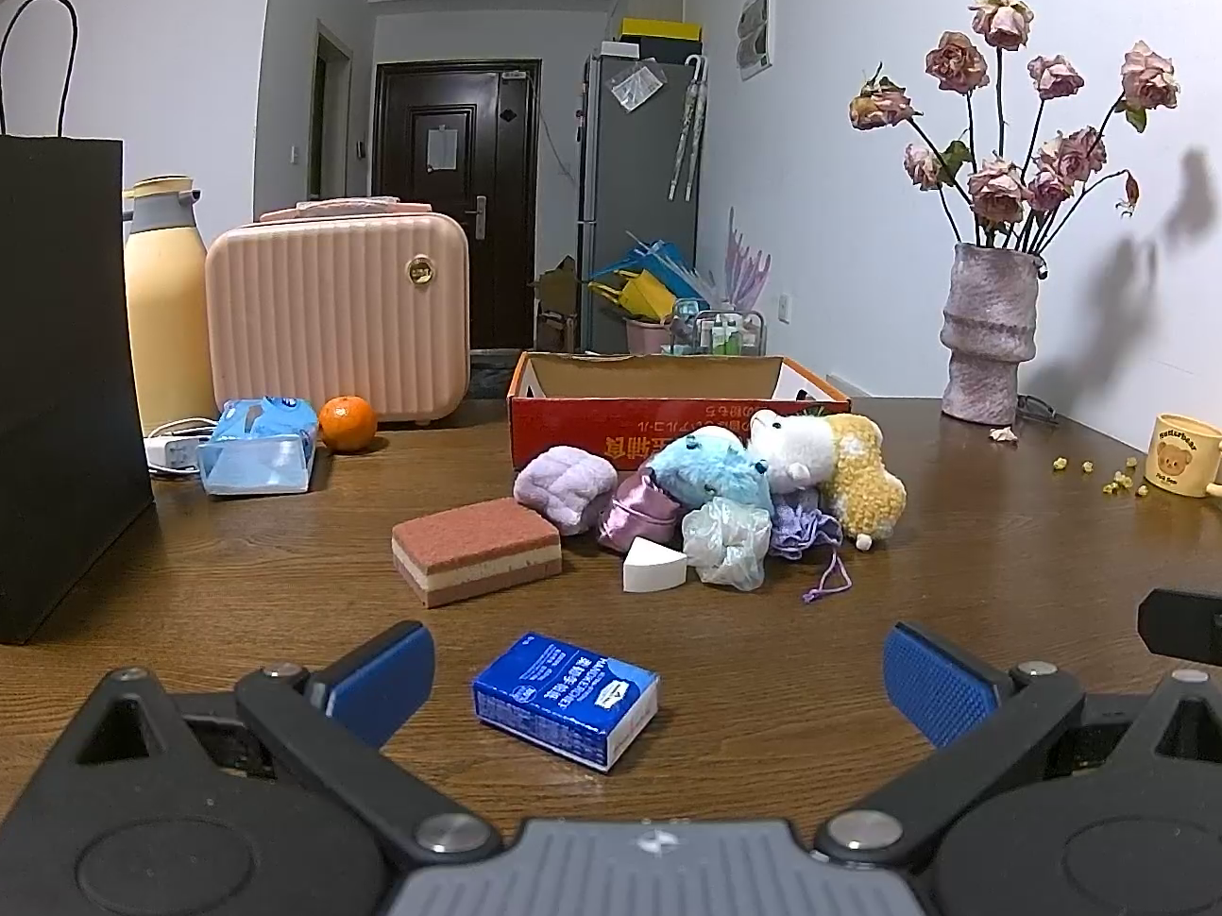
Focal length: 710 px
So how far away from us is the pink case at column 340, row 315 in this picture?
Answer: 69.2 centimetres
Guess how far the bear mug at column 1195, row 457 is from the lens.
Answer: 63.1 centimetres
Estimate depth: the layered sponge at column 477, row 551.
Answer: 42.6 centimetres
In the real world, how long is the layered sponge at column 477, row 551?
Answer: 11.0 centimetres
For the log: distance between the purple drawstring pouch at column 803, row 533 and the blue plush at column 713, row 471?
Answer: 7.9 centimetres
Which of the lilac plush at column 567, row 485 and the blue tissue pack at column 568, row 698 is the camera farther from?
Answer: the lilac plush
